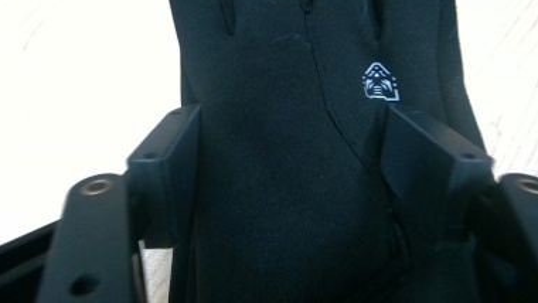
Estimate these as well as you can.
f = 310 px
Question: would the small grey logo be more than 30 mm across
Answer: Nope

